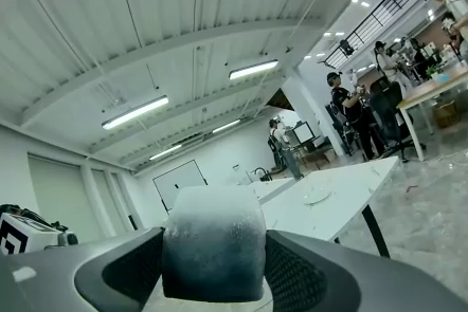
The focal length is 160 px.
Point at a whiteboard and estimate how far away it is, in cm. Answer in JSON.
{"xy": [187, 175], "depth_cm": 415.0}
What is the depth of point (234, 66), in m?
3.12
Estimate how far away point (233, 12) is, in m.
1.75
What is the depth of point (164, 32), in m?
1.66
